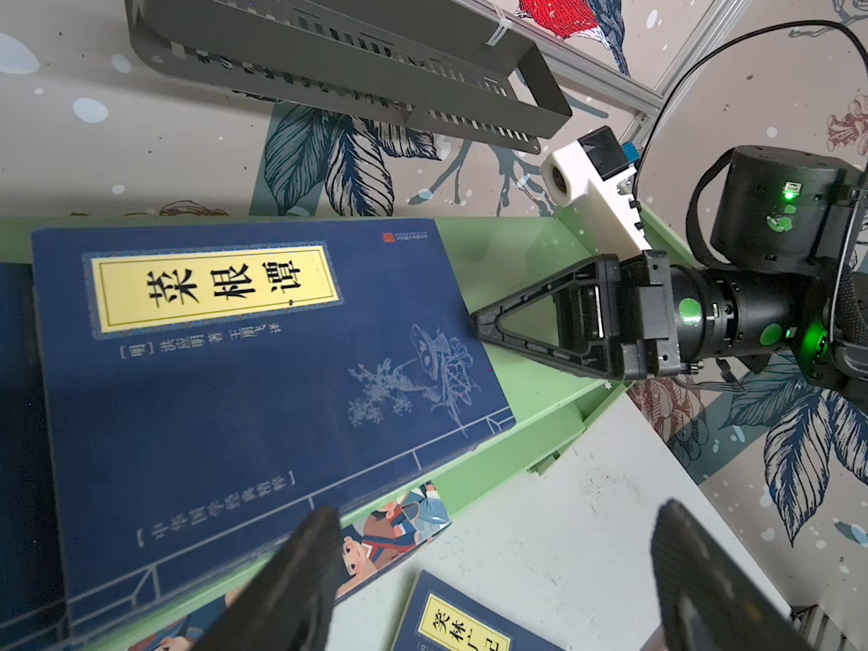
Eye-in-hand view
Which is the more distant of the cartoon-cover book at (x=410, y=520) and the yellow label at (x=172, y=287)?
the cartoon-cover book
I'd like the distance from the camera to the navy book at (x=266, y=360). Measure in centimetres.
approximately 19.7 centimetres
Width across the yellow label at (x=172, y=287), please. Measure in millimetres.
approximately 31 millimetres
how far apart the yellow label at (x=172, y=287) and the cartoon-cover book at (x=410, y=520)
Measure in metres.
approximately 0.242 metres
